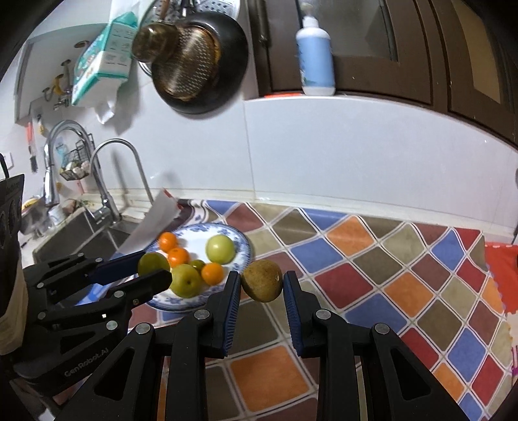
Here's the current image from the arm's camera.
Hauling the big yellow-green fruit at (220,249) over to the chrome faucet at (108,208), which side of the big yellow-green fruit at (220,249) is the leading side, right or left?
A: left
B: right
A
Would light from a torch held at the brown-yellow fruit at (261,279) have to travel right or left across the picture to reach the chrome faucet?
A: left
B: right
A
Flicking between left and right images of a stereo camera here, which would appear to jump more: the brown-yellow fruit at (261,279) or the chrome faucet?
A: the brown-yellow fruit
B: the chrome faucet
A
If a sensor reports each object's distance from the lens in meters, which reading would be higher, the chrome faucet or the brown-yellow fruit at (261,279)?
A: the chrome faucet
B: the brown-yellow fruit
A
